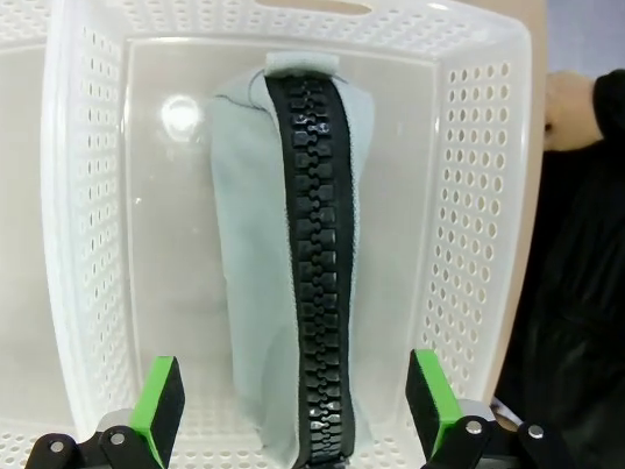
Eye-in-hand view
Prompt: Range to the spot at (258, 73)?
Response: 17.1 centimetres

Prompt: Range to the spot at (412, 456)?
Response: 26.4 centimetres

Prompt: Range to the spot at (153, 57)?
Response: 20.9 centimetres

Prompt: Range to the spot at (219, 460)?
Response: 25.1 centimetres

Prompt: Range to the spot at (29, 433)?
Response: 23.0 centimetres

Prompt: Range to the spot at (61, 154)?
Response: 14.7 centimetres

